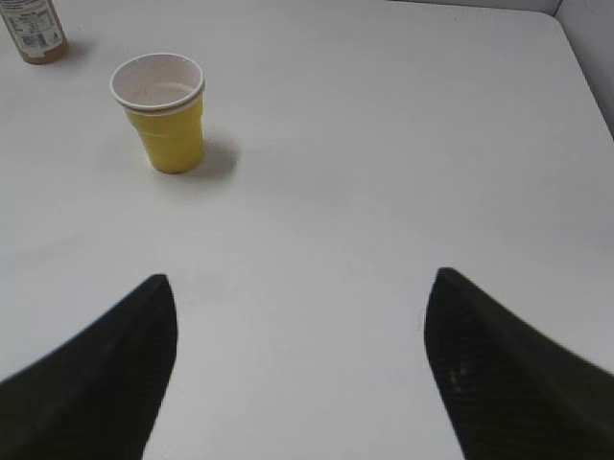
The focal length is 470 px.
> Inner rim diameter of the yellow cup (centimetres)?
6.6
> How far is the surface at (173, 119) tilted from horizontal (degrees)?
83
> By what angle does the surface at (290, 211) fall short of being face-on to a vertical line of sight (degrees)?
0
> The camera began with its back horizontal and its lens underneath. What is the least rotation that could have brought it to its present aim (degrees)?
35
